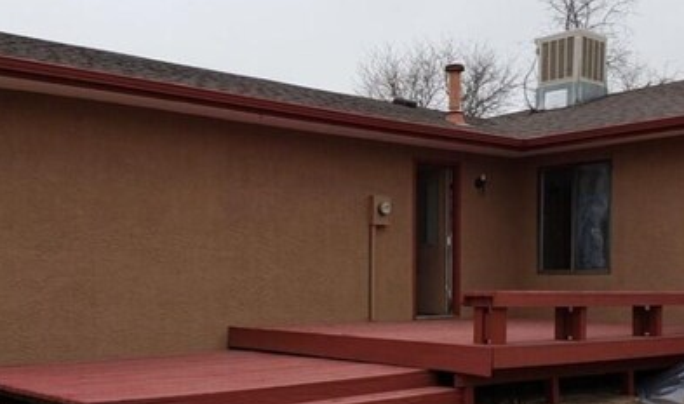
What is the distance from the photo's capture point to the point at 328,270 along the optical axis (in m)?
8.03

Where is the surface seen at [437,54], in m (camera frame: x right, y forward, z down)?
(3.18, 27.08, -4.89)

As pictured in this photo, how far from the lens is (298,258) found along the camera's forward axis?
7.82 meters

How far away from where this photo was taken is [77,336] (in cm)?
625

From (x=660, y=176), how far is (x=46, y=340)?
635 cm

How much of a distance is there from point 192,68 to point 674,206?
215 inches

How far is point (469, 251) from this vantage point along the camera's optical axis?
938cm

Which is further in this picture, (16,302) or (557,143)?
(557,143)

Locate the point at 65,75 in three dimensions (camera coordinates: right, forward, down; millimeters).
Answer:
(-1984, 5776, -903)

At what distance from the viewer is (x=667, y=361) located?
24.1 feet

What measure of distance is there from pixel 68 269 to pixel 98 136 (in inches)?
42.9

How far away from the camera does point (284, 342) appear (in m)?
6.86

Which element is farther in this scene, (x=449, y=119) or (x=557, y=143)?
(x=449, y=119)

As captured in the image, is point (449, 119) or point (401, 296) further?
point (449, 119)

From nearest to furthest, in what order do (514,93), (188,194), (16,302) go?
(16,302), (188,194), (514,93)

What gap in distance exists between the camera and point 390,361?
6044 mm

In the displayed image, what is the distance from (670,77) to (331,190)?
20006mm

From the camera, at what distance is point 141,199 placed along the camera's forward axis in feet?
22.1

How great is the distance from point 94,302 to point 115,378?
1324 millimetres

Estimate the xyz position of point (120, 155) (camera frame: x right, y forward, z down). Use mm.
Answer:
(-1816, 6606, -378)

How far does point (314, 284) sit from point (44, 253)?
8.90 feet

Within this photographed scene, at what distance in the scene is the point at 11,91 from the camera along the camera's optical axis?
6.03 meters

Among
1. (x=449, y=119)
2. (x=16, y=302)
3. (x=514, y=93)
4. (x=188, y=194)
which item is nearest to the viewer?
(x=16, y=302)
